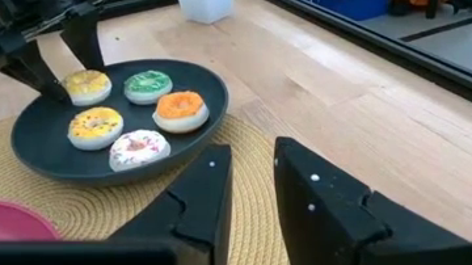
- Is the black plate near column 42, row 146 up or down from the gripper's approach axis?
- You'd move down.
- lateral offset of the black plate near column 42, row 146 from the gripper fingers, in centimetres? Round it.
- Something like 16 cm left.
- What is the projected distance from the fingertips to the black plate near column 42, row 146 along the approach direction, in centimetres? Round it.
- 23 cm forward.
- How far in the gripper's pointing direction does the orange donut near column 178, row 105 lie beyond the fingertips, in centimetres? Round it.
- Approx. 25 cm.
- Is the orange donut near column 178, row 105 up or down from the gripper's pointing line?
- It's down.
